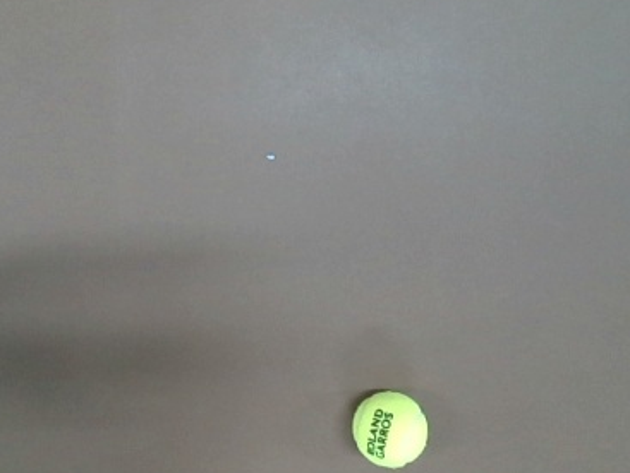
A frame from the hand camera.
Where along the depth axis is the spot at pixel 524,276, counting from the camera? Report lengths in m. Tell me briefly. The camera is 0.650m from the spot at pixel 524,276.
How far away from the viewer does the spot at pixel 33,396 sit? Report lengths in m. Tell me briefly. Roughly 0.618m.
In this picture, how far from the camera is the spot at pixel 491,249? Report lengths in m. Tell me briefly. I'd estimate 0.643m.
